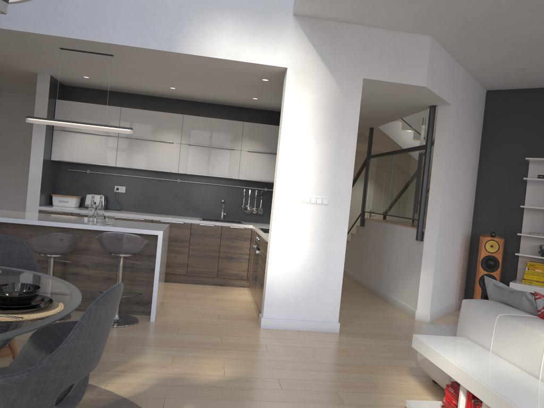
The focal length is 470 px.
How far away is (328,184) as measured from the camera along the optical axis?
180 inches

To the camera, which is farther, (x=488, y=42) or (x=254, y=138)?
(x=254, y=138)

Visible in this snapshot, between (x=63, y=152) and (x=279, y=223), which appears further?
(x=63, y=152)

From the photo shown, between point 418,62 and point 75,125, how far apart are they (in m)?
3.42

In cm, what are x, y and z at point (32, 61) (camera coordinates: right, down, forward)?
(-267, -159, 524)

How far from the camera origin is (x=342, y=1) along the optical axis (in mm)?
4061

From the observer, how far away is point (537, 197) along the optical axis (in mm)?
6045

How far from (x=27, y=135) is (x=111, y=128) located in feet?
12.3

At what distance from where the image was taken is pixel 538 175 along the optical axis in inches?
229

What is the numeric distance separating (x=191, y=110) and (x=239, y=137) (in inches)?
33.3

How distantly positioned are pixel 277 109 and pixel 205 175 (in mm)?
1406

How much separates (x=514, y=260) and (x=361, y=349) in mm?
3191

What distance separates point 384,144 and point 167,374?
7.18m

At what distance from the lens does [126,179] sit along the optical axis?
6.62m

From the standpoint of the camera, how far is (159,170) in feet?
20.9

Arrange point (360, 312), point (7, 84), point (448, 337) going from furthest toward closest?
point (7, 84) > point (360, 312) > point (448, 337)

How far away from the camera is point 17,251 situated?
108 inches

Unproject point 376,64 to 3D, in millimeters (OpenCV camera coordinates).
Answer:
(1018, -1365, 4593)

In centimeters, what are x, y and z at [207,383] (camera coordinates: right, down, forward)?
(-43, 119, 312)

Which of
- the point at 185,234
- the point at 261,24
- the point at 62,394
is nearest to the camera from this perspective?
the point at 62,394

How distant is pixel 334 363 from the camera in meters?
3.74

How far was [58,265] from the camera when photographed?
14.6 ft

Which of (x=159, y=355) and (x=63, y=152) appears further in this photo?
(x=63, y=152)
